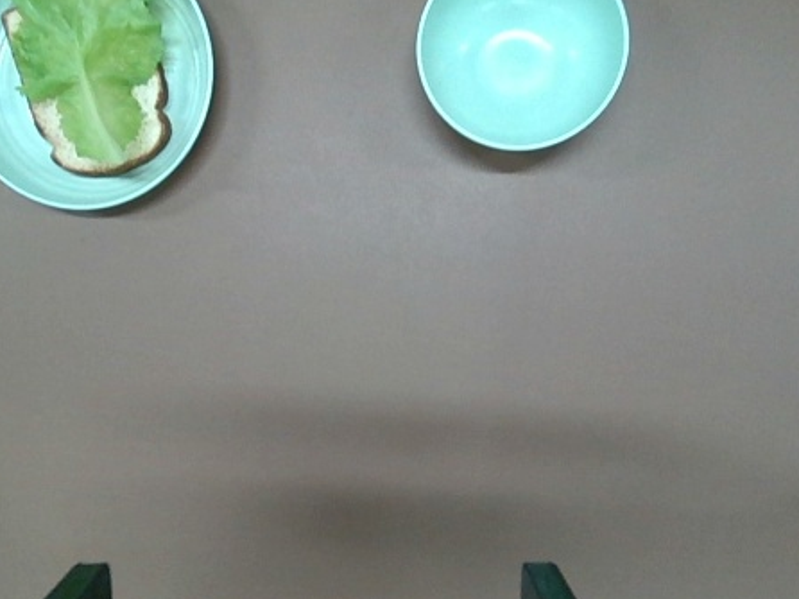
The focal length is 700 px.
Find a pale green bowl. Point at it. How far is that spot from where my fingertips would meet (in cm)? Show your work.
Where the fingertips would meet: pixel (318, 578), depth ≈ 16.4 cm
Pale green bowl: pixel (522, 38), depth ≈ 48.6 cm
Ahead = object depth − fingertip depth = 48.6 − 16.4 = 32.2 cm
Right of the fingertips ≈ 12.3 cm
Down from the fingertips ≈ -25.7 cm
Straight-line distance = √(ahead² + right² + down²) = √(32.2² + 12.3² + (-25.7)²) = 43.0 cm
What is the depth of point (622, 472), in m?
0.509
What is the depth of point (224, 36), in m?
0.514
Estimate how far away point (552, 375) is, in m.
0.509
